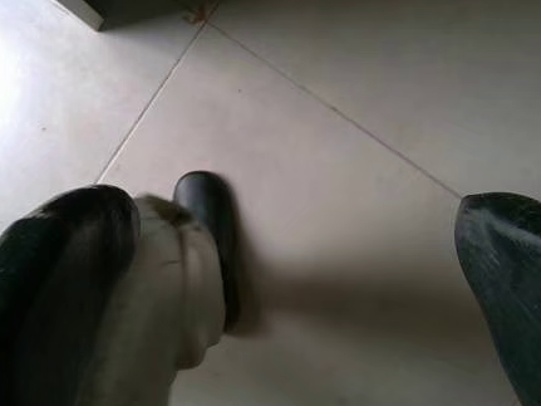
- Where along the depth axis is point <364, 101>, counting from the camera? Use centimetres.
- Point <364, 101> sits about 60.9 centimetres away.
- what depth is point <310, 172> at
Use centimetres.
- Approximately 61.4 centimetres.
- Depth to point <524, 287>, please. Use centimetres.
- It's about 8.2 centimetres away.
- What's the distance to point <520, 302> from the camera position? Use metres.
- It's about 0.084 metres away.
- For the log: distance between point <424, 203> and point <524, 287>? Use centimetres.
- 55.9 centimetres
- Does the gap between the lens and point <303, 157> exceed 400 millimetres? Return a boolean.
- True
